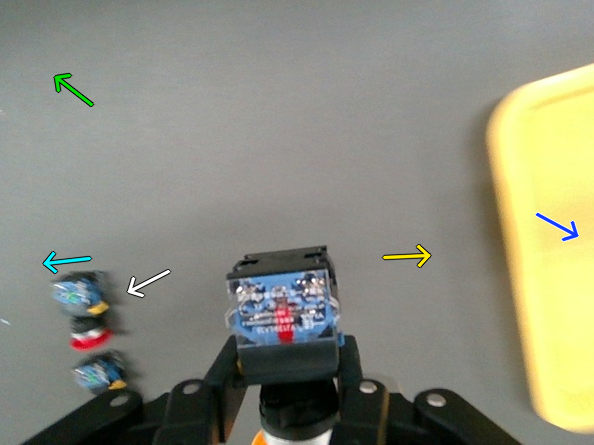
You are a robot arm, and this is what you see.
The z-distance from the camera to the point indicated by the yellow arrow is 14.2 inches.
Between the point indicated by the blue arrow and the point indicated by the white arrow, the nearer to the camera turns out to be the point indicated by the blue arrow.
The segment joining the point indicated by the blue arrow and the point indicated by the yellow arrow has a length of 5.0 inches.
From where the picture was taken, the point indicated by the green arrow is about 14.1 inches away.
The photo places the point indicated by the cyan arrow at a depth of 16.6 inches.
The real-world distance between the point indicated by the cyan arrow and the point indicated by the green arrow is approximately 7.7 inches.
